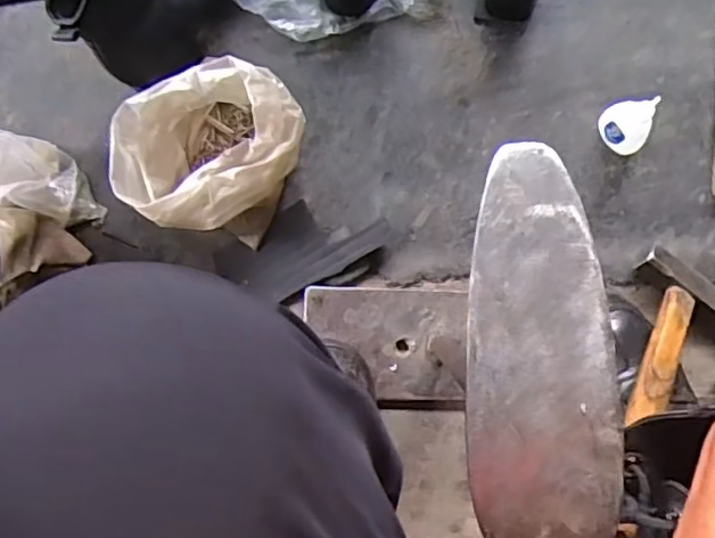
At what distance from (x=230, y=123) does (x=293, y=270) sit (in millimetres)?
141

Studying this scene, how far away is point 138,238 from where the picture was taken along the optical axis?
596 millimetres

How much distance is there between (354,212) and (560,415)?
37.0 cm

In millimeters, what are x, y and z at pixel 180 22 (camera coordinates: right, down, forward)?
(-152, -211, 561)

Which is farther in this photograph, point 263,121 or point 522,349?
point 263,121

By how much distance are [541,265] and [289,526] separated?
0.13 meters

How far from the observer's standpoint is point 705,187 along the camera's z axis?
0.57m

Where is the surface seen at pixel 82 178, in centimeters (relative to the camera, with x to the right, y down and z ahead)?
(-24.6, -8.1, 58.7)

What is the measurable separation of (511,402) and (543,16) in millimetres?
450

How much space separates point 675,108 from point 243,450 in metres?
0.54

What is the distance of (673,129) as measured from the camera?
57.2 centimetres

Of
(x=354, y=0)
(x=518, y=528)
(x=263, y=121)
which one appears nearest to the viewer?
(x=518, y=528)

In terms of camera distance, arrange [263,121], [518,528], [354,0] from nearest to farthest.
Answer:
[518,528] → [263,121] → [354,0]

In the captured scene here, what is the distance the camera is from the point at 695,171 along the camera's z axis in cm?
57.2

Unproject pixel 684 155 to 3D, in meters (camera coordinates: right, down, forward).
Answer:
(0.285, -0.099, 0.572)

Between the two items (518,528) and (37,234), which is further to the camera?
(37,234)

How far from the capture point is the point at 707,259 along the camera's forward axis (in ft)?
1.87

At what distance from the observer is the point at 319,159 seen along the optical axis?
0.58 m

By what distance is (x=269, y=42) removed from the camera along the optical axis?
587mm

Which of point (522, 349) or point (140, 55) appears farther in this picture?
point (140, 55)

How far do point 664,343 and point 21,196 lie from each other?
1.713 feet

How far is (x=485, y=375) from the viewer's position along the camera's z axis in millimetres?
239

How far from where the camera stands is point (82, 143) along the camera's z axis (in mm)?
602
